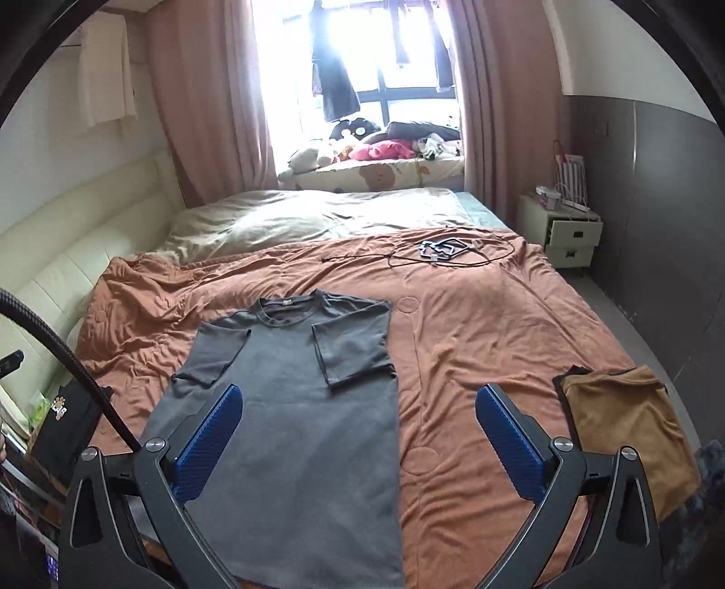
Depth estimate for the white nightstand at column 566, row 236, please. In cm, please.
127 centimeters
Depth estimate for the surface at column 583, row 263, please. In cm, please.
134 centimeters
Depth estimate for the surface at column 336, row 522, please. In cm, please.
30 centimeters
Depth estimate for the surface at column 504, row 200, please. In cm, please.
156 centimeters
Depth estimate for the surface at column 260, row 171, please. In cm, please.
147 centimeters
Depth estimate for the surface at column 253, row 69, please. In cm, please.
116 centimeters
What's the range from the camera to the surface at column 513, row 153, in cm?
142 centimeters
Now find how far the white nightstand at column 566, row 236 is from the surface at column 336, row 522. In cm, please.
166 centimeters
